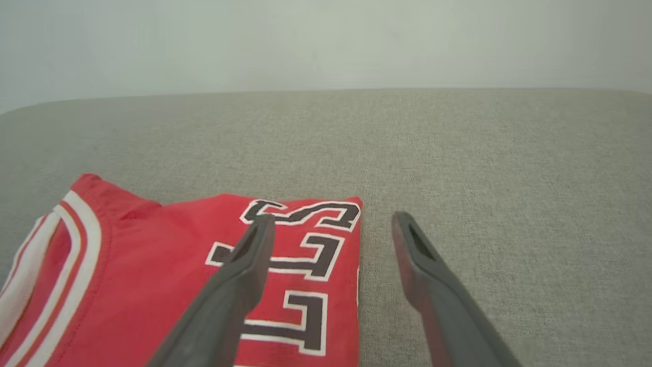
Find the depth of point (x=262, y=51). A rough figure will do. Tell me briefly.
Roughly 53 centimeters.
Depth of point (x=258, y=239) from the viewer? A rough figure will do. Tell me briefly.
Roughly 9 centimeters from the viewpoint.
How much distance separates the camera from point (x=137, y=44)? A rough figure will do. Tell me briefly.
Around 57 centimeters.
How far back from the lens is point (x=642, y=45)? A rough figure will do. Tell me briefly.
I'd estimate 40 centimeters.
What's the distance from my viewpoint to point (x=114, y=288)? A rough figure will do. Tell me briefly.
I'd say 14 centimeters.
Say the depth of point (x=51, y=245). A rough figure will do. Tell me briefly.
Roughly 17 centimeters from the viewpoint.
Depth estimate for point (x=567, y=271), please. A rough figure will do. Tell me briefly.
Somewhere near 16 centimeters.
